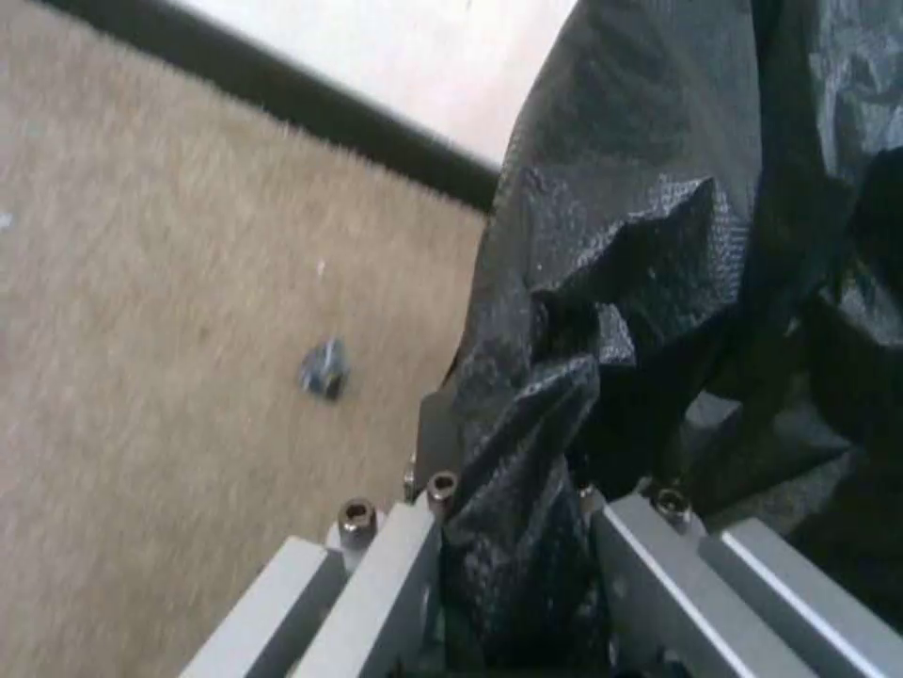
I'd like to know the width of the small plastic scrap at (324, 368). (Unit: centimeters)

3.7

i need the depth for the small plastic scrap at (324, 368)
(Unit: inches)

15.6

